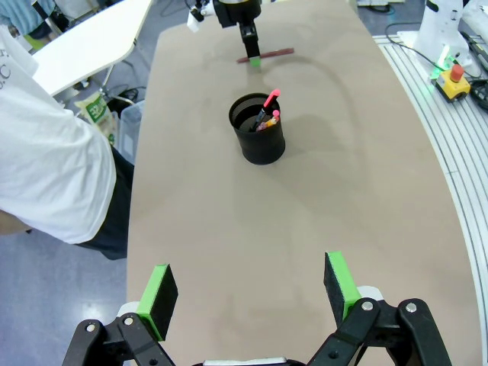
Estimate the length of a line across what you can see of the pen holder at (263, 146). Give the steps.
Physical span ≈ 12.7 cm
Opposite edges: (245, 95), (271, 162)
Apparent span = √((271 − 245)² + (162 − 95)²) = 72 px
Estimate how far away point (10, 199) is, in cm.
44.7
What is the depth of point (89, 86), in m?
2.516
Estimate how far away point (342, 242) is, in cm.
41.2
